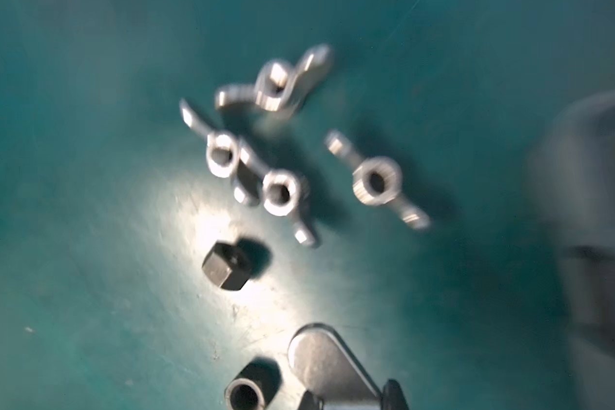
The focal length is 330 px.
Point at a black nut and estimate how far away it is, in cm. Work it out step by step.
Pixel: (228, 268)
Edges: (208, 252), (247, 280)
Span in pixels = √((247 − 208)² + (280 − 252)²) = 48 px
True span ≈ 2.1 cm
Distance = focal length × true span / span in pixels = 330 × 2.1 / 48 = 14.4 cm
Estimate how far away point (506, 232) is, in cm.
14.1
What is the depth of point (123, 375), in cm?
18.3
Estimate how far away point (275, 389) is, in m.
0.165
